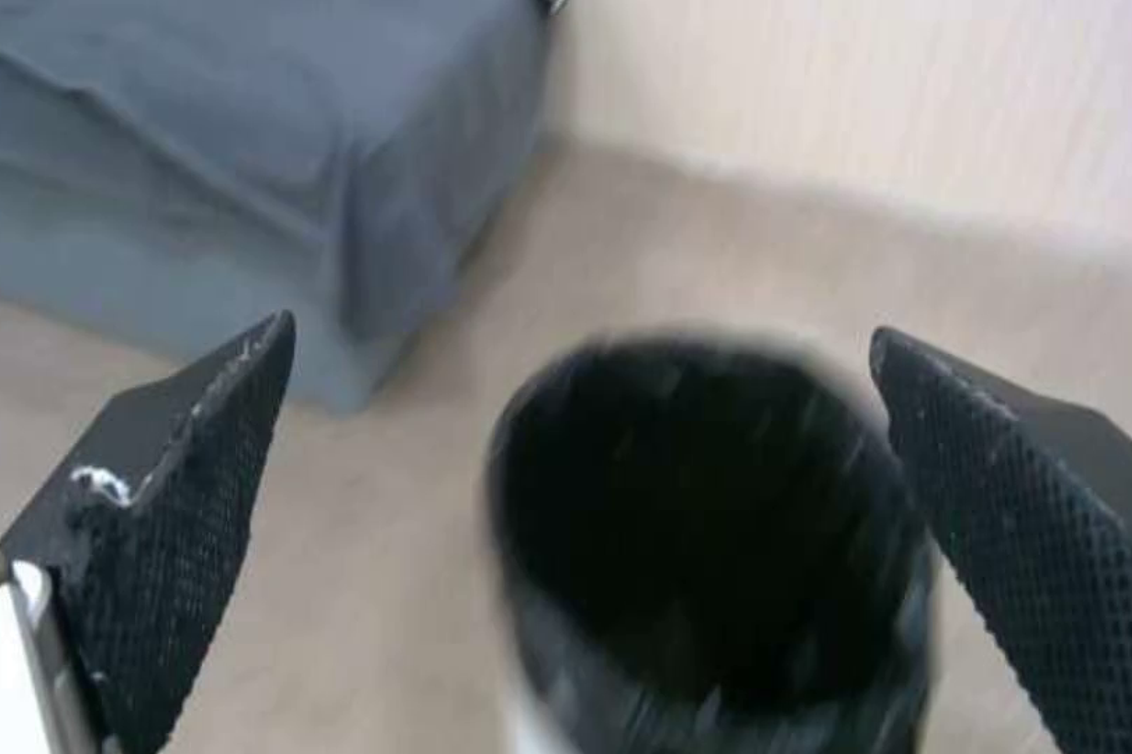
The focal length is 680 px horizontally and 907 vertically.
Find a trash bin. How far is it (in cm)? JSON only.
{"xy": [664, 466], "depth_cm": 49.2}
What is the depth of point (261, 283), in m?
0.754
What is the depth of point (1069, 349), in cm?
95.1
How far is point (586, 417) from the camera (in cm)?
46.7
